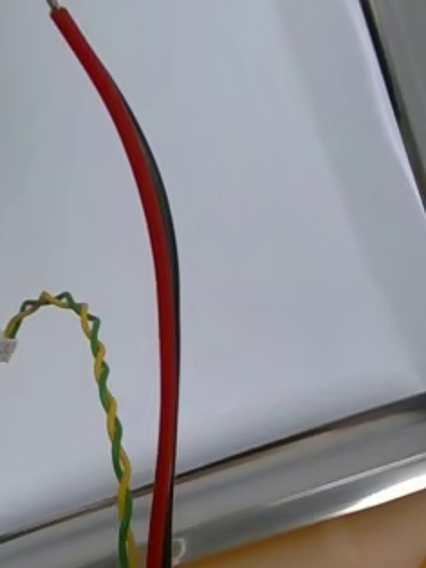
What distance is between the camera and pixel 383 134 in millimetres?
251

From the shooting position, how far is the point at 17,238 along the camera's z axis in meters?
0.248

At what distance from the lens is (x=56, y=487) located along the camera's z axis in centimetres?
25.1

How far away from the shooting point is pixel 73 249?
249 mm

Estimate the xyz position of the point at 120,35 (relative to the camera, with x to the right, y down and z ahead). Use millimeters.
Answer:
(-31, -81, 248)

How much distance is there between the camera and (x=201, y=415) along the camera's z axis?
25.2 centimetres

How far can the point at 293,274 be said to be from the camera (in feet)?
0.824

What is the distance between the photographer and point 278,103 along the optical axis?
25.0cm

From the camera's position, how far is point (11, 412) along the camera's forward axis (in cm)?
25.0

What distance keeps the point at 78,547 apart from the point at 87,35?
0.566ft

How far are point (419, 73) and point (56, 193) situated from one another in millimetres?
122

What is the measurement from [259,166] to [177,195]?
1.13 inches

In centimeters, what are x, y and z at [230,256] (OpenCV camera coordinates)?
(0.6, -0.9, 25.1)

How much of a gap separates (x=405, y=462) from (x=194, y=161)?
121 millimetres

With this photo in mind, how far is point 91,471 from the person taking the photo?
0.252m

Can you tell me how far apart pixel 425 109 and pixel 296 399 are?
103 mm

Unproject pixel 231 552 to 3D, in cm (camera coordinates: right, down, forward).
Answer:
(0.7, 10.1, 25.8)

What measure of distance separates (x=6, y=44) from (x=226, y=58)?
73mm
